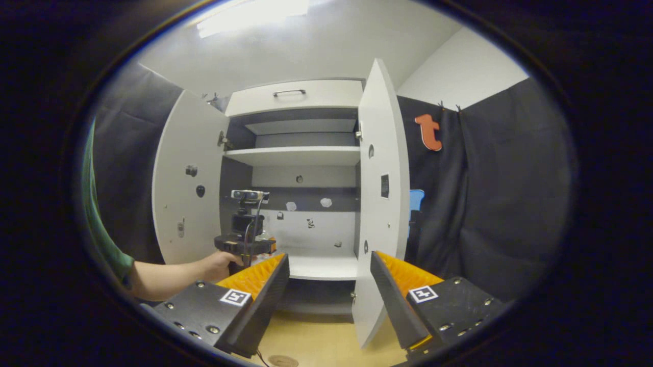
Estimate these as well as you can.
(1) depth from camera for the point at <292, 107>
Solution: 502 mm
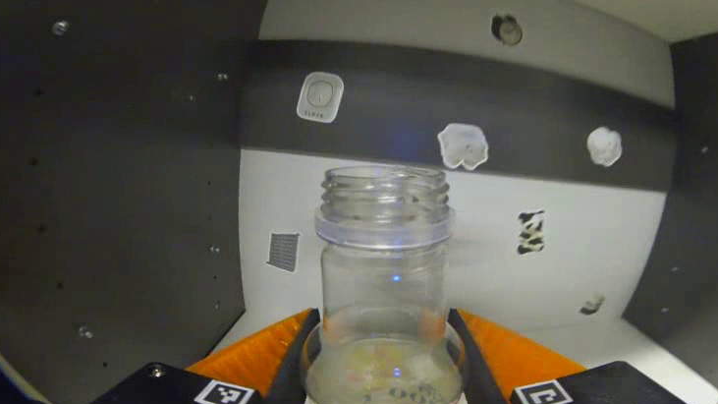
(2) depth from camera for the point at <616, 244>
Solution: 258 mm
